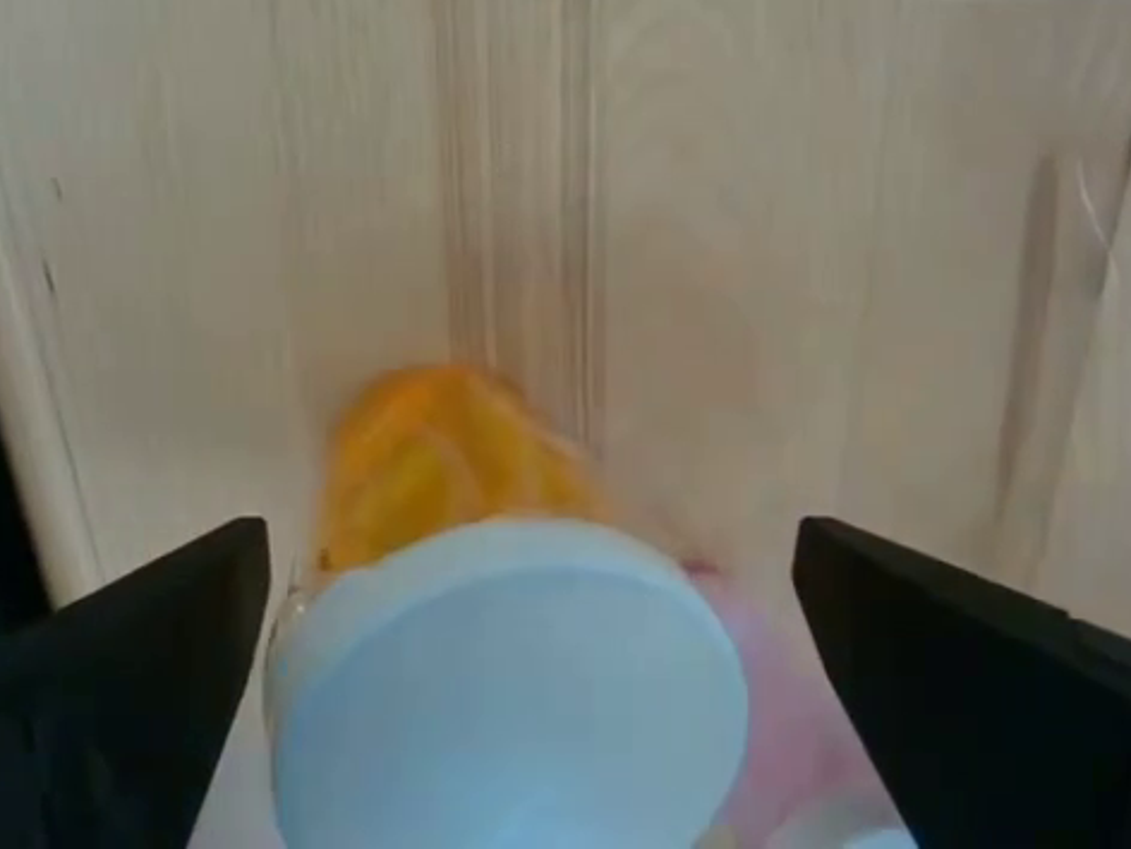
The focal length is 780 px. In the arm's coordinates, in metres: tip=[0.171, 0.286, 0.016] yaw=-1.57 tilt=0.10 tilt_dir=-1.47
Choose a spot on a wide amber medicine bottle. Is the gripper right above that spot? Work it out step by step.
Wide amber medicine bottle: pixel (492, 636)
Going straight down, the gripper lands at: (556, 543)
Error right in the image ≈ -0.013 m
Error up in the image ≈ 0.015 m, ignoring height (the point only appears below the landing spot because of the viewpoint)
Image right, in the arm's axes = (cos(yaw), sin(yaw)) = (cos(-1.57), sin(-1.57)) = (0.001, -1.000)
Image up, in the arm's axes = (-sin(yaw), cos(yaw)) = (1.000, 0.001)
Move = error right × image right + error up × image up = -0.013 × (0.001, -1.000) + 0.015 × (1.000, 0.001) = (0.015, 0.013) m
New position = tip + move = (0.171, 0.286) + (0.015, 0.013) = (0.186, 0.299) m
Length of the move = √(0.015² + 0.013²) = 0.01985 m
Lined up (within 0.02 m)? 0.01985 < 0.02, so yes
